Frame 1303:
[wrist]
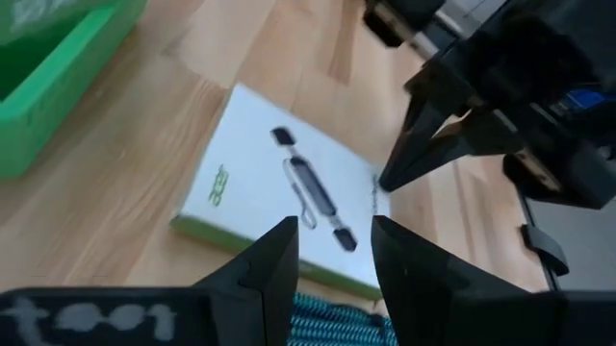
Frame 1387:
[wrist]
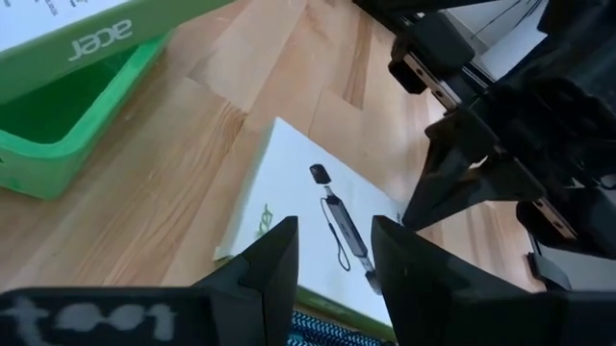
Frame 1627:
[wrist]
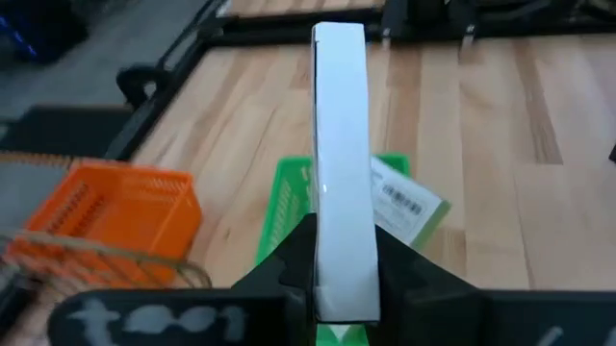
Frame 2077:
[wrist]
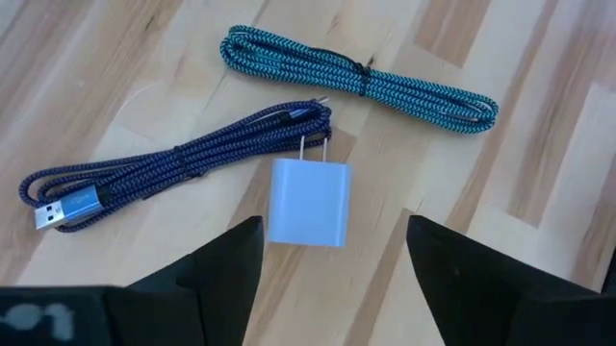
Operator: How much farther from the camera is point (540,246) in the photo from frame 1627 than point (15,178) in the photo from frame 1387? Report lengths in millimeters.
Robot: 148 mm
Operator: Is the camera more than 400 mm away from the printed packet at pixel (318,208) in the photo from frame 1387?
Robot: No
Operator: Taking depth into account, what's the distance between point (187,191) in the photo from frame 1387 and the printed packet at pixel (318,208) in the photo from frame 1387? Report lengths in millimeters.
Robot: 68 mm
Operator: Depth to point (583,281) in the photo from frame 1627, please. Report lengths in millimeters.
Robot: 229 mm
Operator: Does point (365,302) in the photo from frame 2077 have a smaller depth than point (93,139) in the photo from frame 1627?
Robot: Yes
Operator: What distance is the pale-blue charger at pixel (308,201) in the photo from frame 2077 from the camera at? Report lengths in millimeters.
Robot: 162 mm
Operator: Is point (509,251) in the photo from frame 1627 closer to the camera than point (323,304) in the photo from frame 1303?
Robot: No
